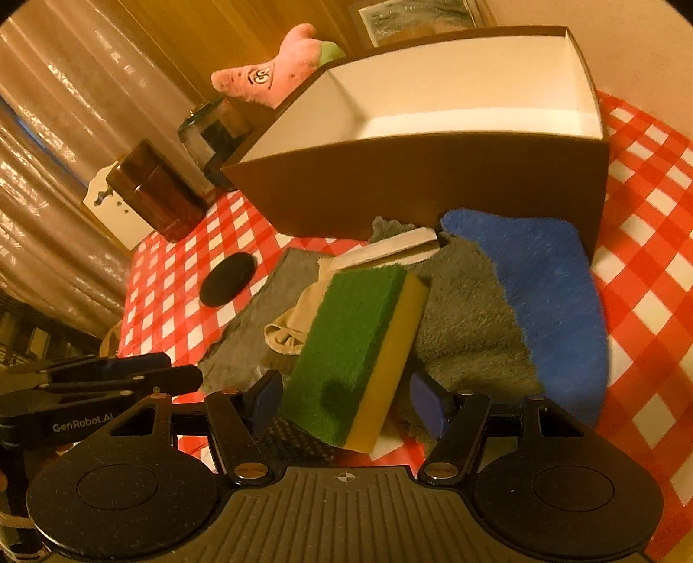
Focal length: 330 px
Tell me the actual length of the green-and-yellow sponge. [m] -> 0.107 meters
What's the depth of the brown box in this frame? [m] -> 0.330 meters
Report the depth value at the blue terry cloth. [m] -> 0.157 meters
What's nearer the camera in this picture, the pink plush toy or the green-and-yellow sponge? -> The green-and-yellow sponge
